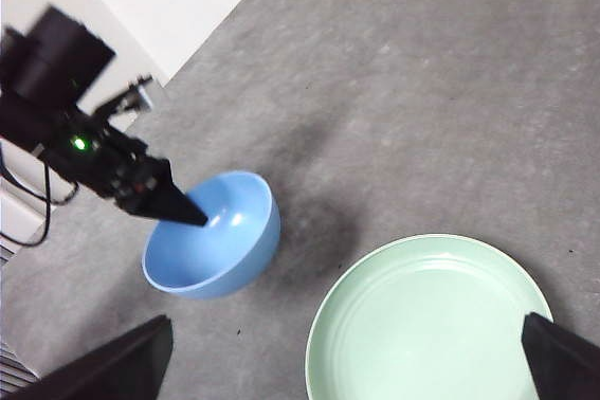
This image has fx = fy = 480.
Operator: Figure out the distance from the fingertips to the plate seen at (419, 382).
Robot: 27.6 centimeters.
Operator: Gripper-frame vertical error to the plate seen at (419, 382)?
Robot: Down 18.6 centimeters.
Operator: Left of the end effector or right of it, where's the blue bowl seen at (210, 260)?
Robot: Left.
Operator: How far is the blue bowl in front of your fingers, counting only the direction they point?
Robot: 34.1 centimeters.
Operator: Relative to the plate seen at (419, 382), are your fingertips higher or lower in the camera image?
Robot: Higher.
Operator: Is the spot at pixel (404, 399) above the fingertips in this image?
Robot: No.
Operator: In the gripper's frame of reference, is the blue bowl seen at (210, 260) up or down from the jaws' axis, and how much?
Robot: Down 15.2 centimeters.
